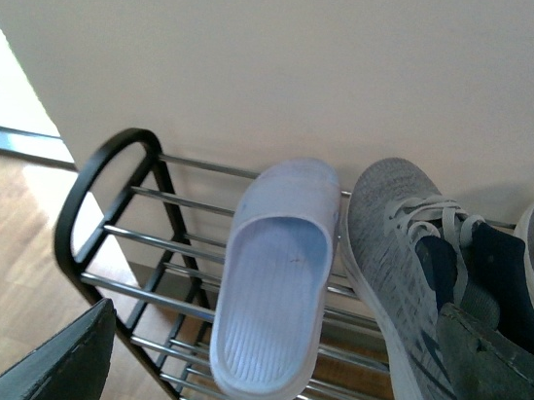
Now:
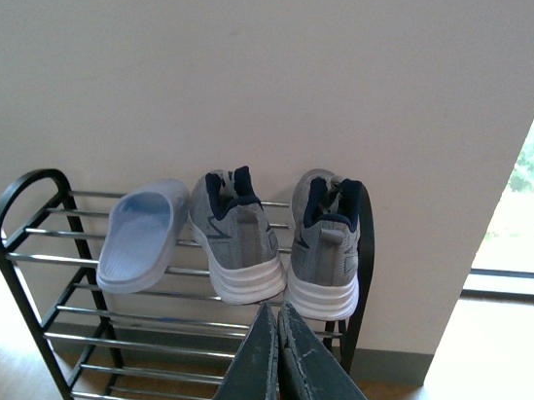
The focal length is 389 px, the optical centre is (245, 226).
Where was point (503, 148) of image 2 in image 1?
out of view
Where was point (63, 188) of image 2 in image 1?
[153, 152]
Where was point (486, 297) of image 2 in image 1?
out of view
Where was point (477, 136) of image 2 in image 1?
out of view
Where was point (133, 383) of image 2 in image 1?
hidden
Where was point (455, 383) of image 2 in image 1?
out of view
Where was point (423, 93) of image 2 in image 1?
out of view
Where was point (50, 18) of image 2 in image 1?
out of view
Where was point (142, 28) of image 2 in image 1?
out of view
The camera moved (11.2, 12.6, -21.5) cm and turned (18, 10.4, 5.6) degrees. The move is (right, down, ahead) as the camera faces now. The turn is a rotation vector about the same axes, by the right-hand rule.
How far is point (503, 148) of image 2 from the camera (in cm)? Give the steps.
Match in image 1: out of view, so can't triangulate
Estimated depth ≈ 54.9 cm
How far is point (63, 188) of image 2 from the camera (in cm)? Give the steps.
Match in image 1: (153, 152)
Lens distortion: small
With the camera's turn undone = (153, 152) rotated by (-18, -10.4, -5.6) degrees = (73, 288)
Disparity in y = 288 − 188 = 100 px
Pixels from centre = 288 − 226 = 62 px
Depth = (focal length × move down − pixels from centre × move ahead) / disparity = (389 × 12.6 − 62 × (-21.5)) / 100 = (4901.4 − (-1333)) / 100 = 6234.4 / 100 = 62.3 cm
